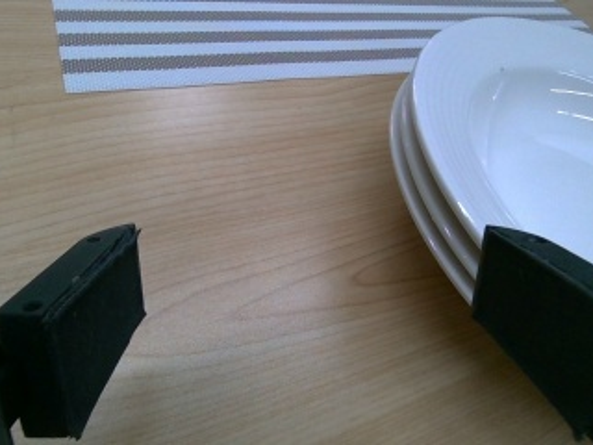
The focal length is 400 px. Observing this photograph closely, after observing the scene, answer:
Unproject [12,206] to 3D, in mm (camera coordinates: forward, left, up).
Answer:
(141, 105, 6)

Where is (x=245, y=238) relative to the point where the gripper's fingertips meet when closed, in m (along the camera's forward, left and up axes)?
(0.046, 0.023, 0.001)

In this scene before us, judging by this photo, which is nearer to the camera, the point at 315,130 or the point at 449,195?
the point at 449,195

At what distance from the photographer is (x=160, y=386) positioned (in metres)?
0.122

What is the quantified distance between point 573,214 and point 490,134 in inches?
2.03

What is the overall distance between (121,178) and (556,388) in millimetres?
154

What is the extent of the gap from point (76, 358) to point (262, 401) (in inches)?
2.96

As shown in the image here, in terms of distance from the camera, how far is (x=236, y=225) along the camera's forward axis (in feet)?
0.532

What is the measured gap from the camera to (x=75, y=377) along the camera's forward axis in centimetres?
6.5

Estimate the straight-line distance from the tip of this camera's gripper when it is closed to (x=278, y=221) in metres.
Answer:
0.056

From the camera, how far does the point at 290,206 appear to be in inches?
6.88

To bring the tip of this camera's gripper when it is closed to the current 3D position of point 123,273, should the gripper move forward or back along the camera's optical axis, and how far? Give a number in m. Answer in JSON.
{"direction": "back", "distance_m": 0.033}

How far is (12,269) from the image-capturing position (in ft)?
0.422

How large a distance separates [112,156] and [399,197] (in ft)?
0.430

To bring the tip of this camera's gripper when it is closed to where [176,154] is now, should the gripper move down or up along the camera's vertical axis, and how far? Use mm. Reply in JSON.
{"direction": "up", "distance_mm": 37}

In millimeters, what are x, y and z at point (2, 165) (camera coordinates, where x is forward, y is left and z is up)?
(149, 115, 22)

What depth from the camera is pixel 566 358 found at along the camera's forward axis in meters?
0.074

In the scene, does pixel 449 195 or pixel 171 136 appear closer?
pixel 449 195

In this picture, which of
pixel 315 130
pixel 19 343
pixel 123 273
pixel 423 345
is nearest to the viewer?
pixel 19 343

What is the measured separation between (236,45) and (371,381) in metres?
0.192

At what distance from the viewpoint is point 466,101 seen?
0.553 feet

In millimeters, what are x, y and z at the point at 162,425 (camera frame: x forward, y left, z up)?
(116, 40, -60)

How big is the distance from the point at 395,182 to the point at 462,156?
57 millimetres

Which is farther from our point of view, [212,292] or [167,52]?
[167,52]

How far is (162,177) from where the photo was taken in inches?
6.53

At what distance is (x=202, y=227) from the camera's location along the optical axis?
0.516 ft

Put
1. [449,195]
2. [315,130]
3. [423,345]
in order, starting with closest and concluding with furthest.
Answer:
[449,195]
[423,345]
[315,130]
